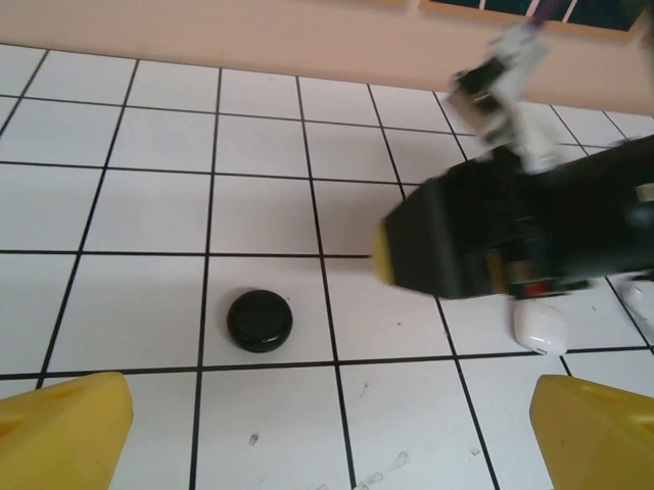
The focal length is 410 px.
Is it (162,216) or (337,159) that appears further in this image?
(337,159)

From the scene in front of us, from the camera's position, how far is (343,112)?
1.670 feet

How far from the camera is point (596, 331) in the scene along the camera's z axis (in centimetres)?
37.0

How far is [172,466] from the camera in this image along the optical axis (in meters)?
0.246

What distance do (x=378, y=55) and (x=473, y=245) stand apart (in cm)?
44.1

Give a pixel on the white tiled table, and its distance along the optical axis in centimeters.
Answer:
[134, 204], 36.3 centimeters

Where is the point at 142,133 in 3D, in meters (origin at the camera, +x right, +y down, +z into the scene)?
(-0.191, -0.120, 0.421)

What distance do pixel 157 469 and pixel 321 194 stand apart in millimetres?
273

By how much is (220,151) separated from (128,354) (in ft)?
0.750

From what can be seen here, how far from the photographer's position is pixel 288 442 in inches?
10.50

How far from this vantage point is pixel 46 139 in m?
0.392

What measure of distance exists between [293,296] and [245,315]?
1.97 inches

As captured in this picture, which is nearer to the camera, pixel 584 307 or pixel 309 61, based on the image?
pixel 584 307

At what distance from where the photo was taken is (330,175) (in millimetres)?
434

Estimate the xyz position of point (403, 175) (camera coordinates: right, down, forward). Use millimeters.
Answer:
(88, -81, 456)

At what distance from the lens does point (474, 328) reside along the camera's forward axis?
348 mm

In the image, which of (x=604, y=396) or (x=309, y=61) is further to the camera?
(x=309, y=61)

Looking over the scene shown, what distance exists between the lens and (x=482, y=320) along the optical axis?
0.355 metres
